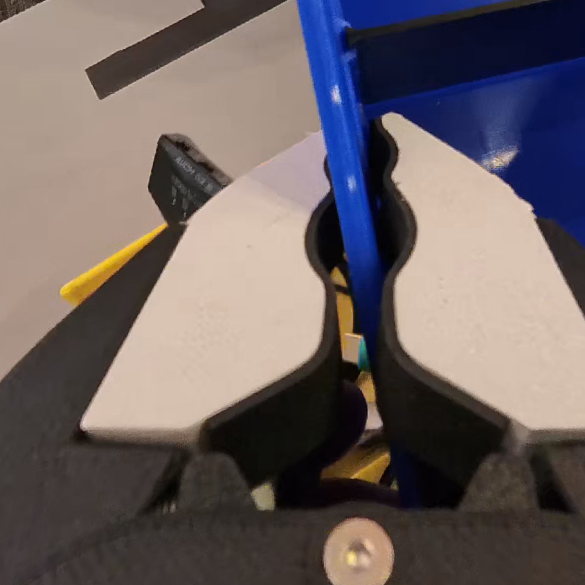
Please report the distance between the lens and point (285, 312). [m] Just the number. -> 0.080
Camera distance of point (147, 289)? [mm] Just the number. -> 86
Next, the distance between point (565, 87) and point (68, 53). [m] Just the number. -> 0.519
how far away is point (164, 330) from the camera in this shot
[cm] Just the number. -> 8.0
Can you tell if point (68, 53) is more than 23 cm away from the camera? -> yep
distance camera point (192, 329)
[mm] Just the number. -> 80
